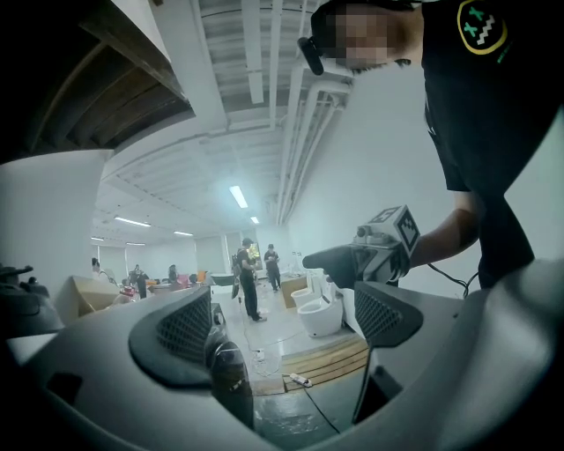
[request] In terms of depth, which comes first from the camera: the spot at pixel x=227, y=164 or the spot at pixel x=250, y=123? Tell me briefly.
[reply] The spot at pixel x=250, y=123 is closer to the camera.
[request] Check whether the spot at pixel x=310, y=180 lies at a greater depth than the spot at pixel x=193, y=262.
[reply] no
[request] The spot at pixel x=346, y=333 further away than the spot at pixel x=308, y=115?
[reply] yes
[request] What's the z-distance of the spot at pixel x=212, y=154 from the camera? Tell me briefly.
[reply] Approximately 1.72 m.
